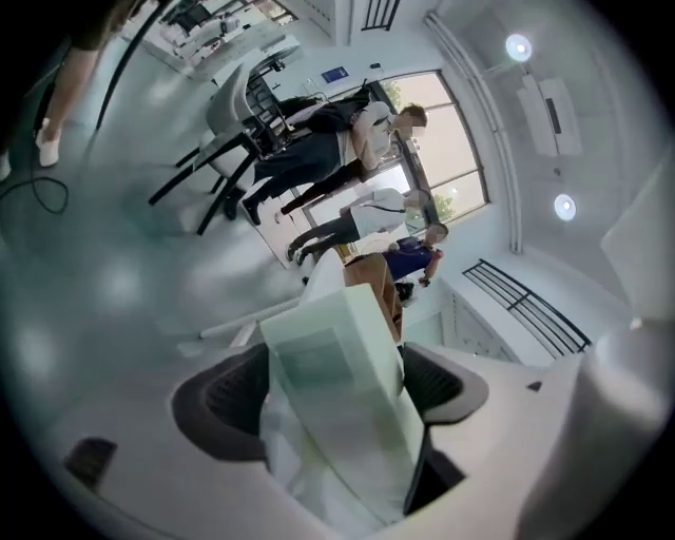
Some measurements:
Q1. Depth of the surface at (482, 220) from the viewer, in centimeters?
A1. 296.9 cm

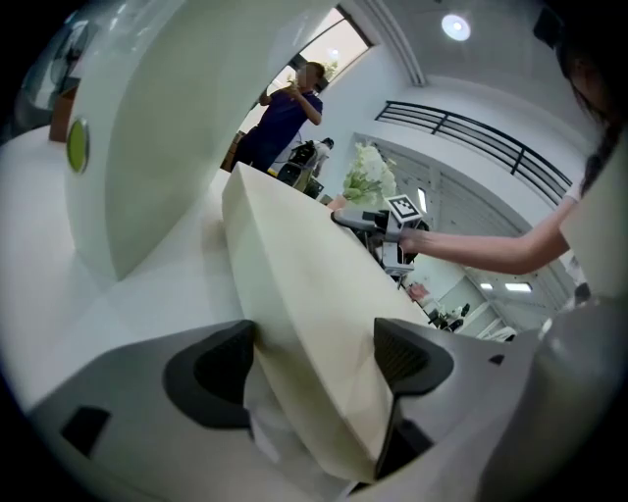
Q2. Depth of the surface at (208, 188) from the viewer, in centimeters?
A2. 23.6 cm

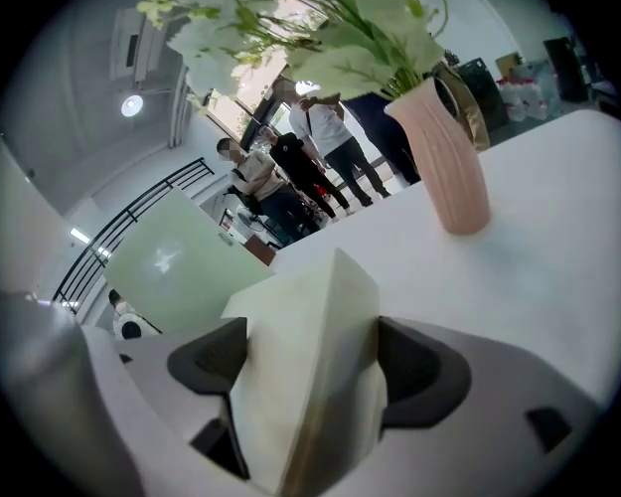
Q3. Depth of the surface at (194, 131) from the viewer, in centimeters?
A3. 297.4 cm

